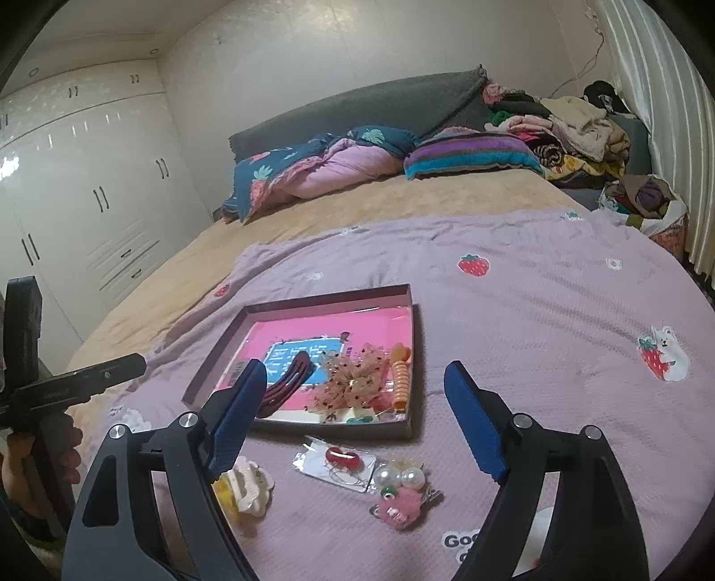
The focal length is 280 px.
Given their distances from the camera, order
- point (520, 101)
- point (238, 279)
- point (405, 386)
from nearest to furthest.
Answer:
point (405, 386) < point (238, 279) < point (520, 101)

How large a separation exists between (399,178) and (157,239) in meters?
2.201

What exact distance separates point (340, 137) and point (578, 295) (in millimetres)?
1388

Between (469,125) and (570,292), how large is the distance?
1794mm

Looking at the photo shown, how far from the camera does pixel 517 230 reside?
51.1 cm

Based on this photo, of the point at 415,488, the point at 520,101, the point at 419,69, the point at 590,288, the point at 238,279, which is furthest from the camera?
the point at 419,69

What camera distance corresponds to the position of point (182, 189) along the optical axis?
230.4cm

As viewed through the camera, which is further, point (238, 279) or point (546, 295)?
point (238, 279)

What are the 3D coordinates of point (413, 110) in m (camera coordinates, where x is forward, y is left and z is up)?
(1.619, -0.419, 1.312)

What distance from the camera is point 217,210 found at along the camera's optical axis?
91.40 inches

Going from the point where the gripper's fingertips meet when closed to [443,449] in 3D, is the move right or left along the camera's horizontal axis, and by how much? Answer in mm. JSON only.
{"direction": "right", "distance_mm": 82}

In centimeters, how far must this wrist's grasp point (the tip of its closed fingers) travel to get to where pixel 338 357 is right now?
20.4

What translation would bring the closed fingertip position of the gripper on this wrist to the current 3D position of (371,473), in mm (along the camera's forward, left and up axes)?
(89, -14, -132)

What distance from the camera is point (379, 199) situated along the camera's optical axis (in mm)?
966

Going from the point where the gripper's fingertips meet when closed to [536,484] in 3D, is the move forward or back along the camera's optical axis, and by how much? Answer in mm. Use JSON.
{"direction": "back", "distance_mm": 84}

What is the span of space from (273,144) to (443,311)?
2161 millimetres

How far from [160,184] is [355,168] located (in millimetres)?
2102

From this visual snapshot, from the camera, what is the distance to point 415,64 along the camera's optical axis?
1.529 metres

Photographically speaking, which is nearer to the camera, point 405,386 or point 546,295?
point 405,386

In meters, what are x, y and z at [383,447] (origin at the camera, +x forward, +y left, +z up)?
(0.240, -0.028, -0.151)

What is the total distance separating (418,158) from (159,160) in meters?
2.497

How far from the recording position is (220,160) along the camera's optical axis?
2270mm

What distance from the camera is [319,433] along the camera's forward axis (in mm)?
253

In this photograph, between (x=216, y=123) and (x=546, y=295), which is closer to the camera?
(x=546, y=295)

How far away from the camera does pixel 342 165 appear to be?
1.248 m

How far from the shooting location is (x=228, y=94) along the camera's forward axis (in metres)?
1.870

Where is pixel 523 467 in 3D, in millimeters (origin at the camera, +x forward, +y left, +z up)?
(52, -45, -47)
